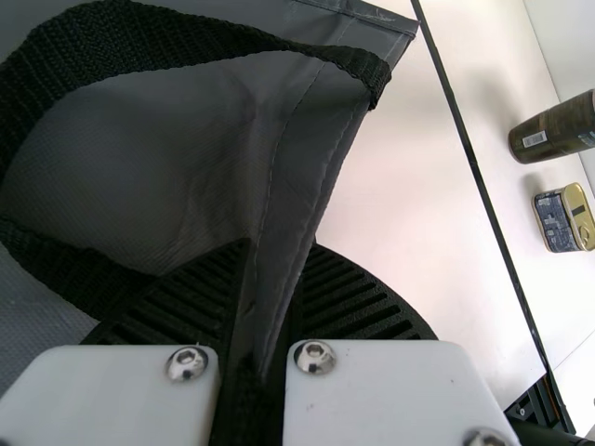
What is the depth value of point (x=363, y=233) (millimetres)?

Point (x=363, y=233) has a depth from the camera of 386 mm.

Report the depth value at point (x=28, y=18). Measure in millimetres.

Seen from the camera, point (x=28, y=18) lies at a depth of 205 mm.

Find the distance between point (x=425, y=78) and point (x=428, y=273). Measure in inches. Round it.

Taking depth into account, point (x=425, y=78) and point (x=428, y=273) are 10 in apart.

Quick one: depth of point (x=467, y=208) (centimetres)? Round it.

The depth of point (x=467, y=208) is 47 cm.

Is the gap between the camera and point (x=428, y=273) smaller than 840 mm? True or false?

True

